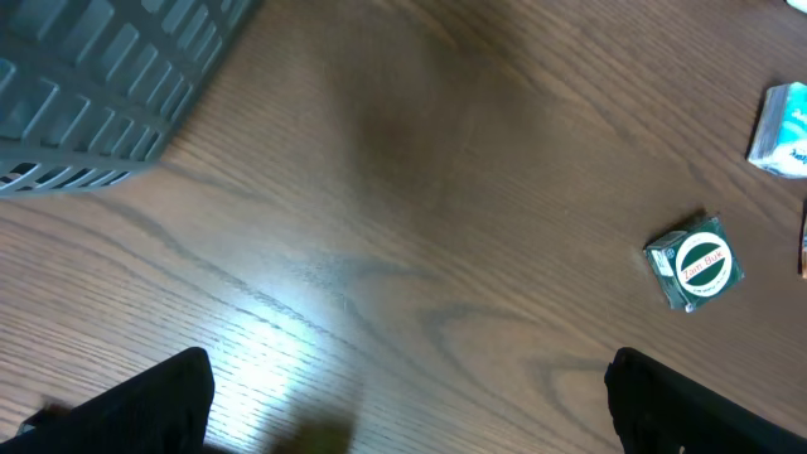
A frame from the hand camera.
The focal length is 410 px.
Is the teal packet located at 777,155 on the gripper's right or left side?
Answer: right
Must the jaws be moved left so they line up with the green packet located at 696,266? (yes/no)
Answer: No
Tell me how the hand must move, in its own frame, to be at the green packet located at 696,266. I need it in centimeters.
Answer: right: 25.2, down: 11.3, forward: 23.1
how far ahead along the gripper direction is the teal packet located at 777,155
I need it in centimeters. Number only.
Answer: 27.9
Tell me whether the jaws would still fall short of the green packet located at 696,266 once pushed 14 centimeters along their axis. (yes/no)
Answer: Yes
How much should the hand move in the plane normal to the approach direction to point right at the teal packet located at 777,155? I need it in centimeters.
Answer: right: 32.7, down: 2.8
